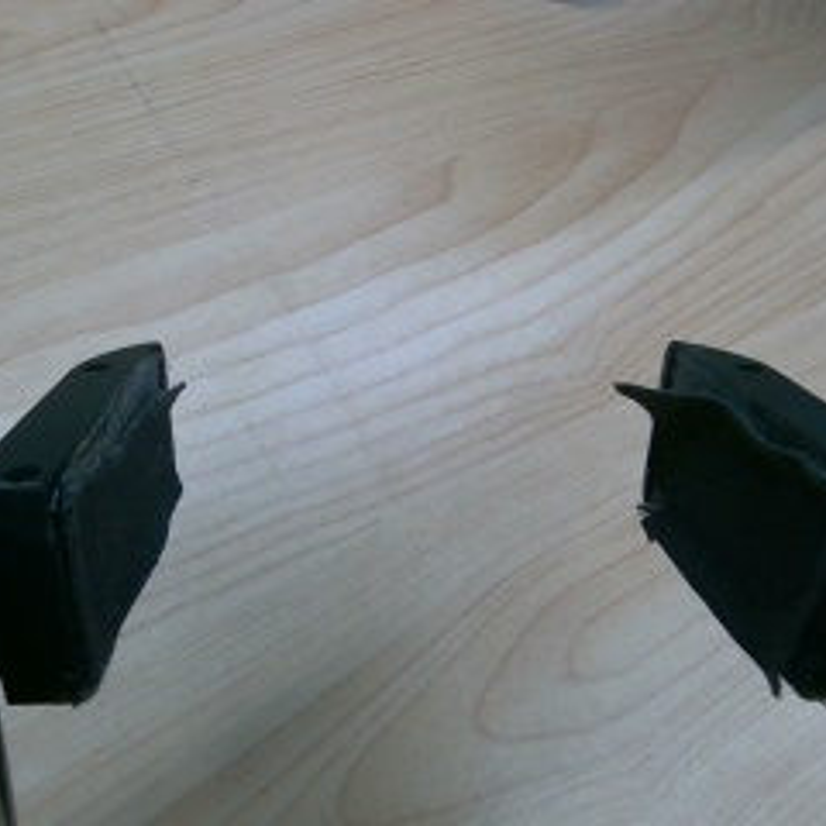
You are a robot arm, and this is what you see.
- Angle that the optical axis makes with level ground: 59 deg
